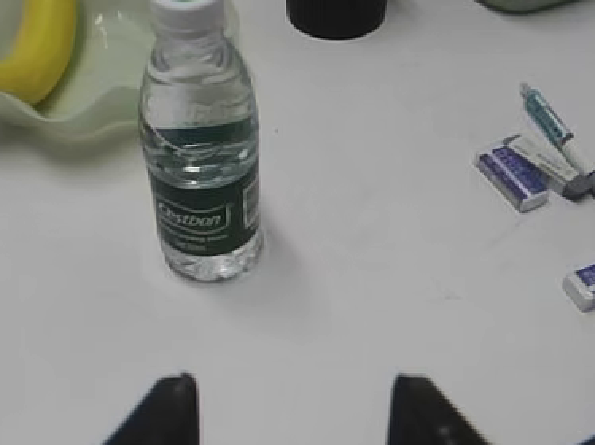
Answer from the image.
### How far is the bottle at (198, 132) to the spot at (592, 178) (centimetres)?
25.5 cm

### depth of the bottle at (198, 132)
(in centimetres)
35.7 cm

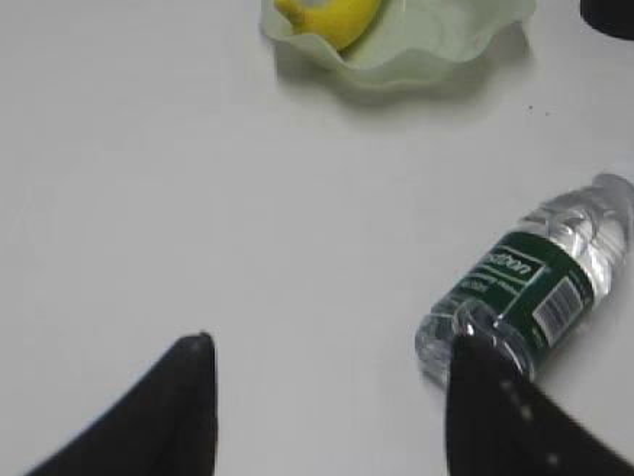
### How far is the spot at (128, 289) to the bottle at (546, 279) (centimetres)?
23.9 cm

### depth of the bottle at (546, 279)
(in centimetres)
35.5 cm

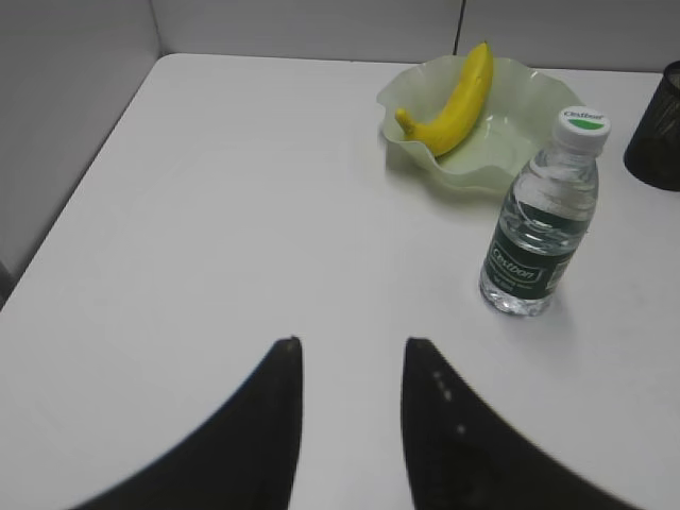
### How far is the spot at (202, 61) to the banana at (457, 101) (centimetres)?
34.5 cm

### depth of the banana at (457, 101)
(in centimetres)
56.2 cm

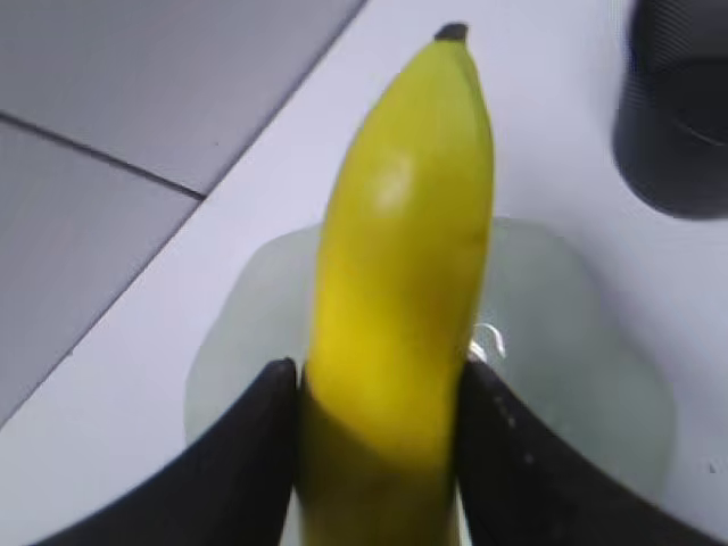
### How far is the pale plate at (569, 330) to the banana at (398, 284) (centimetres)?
20.9 cm

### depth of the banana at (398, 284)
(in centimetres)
9.1 cm

